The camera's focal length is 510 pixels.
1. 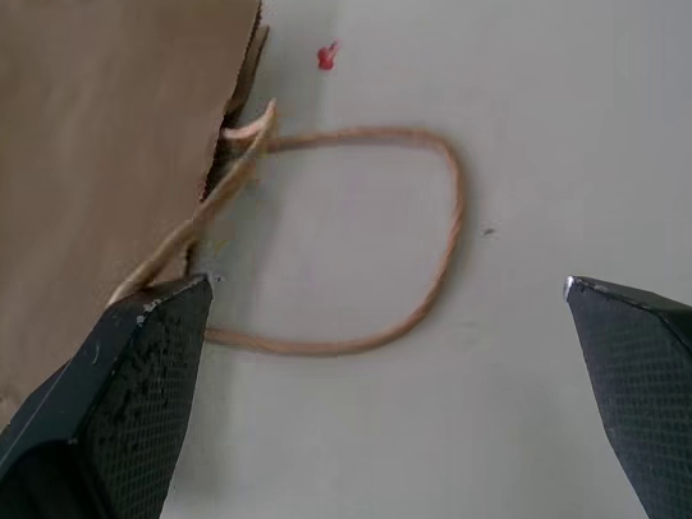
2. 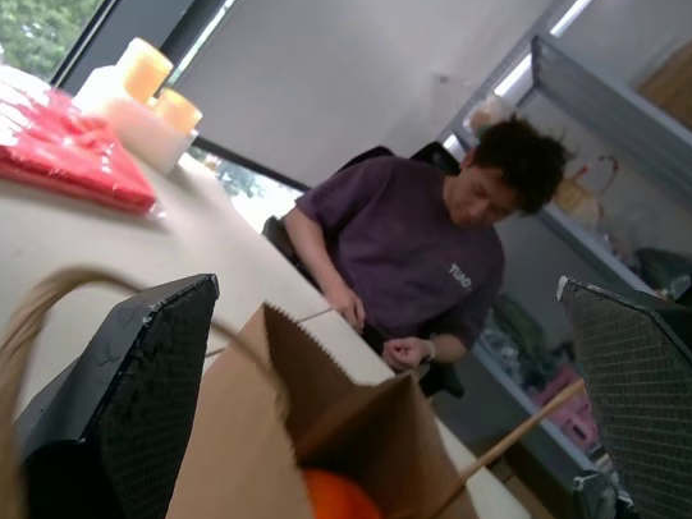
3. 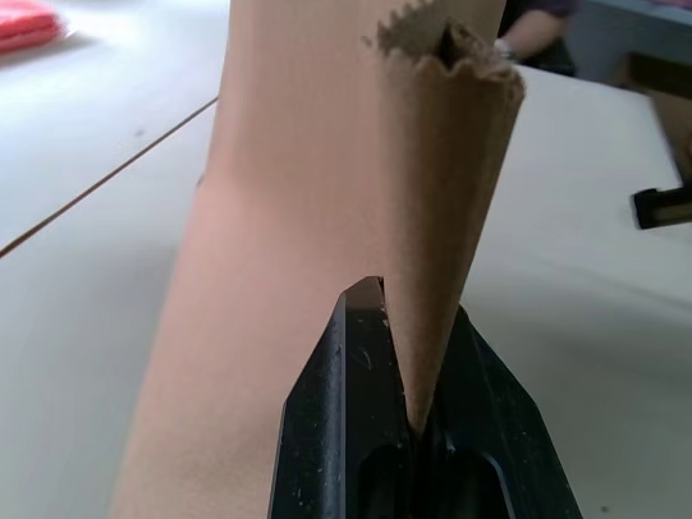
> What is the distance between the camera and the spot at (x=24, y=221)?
0.264 m
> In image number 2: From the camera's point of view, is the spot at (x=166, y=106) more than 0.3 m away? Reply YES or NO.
YES
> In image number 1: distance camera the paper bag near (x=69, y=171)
0.179 m
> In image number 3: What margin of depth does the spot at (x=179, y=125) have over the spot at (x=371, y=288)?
0.288 m
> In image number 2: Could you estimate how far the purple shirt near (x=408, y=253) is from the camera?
1.128 m
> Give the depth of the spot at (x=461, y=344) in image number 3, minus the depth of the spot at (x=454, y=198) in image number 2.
-1.005 m
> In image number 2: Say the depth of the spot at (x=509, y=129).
0.984 m
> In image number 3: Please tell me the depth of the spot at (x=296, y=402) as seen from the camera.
0.064 m
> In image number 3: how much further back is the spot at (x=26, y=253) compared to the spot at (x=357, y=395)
0.185 m
